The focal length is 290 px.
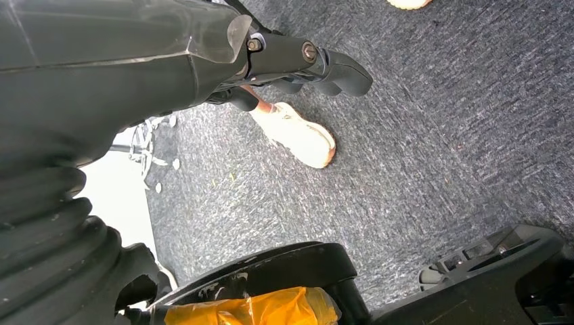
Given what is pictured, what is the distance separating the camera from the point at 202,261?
3.489ft

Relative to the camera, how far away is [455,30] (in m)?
0.589

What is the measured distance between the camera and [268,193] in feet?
2.884

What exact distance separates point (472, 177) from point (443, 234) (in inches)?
4.77

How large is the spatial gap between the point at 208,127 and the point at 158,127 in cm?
46.1

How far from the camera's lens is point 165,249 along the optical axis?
1258 millimetres

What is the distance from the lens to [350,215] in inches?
27.17

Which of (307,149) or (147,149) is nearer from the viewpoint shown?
(307,149)

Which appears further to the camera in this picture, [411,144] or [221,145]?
[221,145]

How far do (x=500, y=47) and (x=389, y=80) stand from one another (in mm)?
211

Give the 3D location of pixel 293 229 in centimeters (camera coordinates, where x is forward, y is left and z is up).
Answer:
(79.8, -1.6, -19.0)

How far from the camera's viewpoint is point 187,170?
47.93 inches

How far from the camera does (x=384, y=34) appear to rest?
69.6 centimetres

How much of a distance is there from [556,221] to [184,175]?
115.2 cm

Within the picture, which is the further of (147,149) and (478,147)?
(147,149)

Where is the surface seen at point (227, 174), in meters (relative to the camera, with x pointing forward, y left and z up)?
(1.029, 0.213, -0.050)

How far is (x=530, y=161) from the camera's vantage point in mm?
484

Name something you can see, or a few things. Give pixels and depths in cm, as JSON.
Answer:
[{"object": "white sneaker", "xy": [294, 134], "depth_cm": 78.0}]
